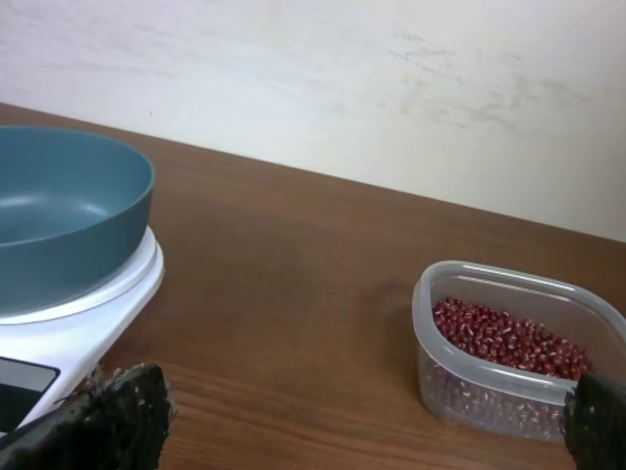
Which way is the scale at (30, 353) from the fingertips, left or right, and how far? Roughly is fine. left 20 cm
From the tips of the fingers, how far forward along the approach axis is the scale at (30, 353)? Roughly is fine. 12 cm
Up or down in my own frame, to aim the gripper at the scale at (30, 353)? down
